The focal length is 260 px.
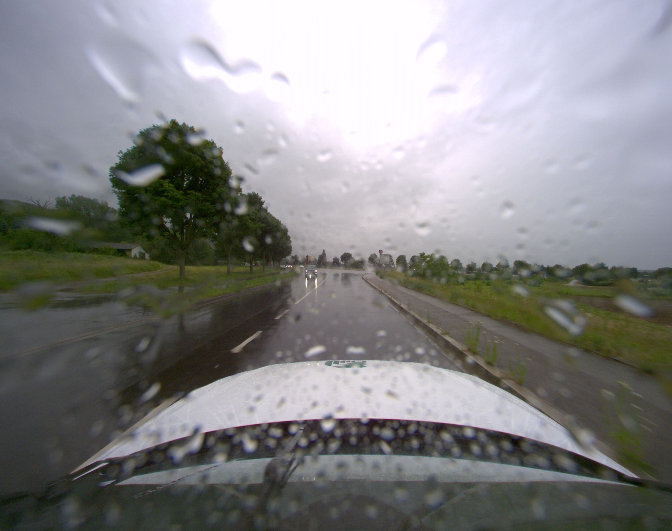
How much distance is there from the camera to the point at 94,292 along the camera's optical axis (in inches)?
488

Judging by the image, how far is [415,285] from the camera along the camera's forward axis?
14.5 meters

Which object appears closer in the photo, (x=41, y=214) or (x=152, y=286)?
(x=152, y=286)

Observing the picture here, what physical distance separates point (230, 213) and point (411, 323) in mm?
16915

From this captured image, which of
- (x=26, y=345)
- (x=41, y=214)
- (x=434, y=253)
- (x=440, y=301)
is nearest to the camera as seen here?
(x=26, y=345)

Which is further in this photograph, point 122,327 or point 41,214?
point 41,214

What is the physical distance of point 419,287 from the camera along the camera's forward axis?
13.8m

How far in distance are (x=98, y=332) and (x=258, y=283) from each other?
45.8 ft

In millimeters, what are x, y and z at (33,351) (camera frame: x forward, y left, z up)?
(4692, 5365, -1511)

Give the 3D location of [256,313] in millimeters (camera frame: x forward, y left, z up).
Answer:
(8562, 2616, -1574)

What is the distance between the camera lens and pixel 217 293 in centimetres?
1267

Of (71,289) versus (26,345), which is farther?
(71,289)

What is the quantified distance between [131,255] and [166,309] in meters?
78.7

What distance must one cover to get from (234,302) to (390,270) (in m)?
27.9

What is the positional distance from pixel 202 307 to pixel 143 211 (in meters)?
9.89

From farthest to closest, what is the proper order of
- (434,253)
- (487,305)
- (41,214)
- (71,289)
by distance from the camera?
(41,214) → (434,253) → (71,289) → (487,305)

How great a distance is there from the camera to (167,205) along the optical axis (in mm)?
16230

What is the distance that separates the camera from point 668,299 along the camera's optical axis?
53.6 metres

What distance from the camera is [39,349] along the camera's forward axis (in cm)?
499

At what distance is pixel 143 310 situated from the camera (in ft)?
32.0

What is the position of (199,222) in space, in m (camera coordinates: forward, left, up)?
(23.61, 12.42, 3.86)

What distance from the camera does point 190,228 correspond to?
20517 mm

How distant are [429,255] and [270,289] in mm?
17074
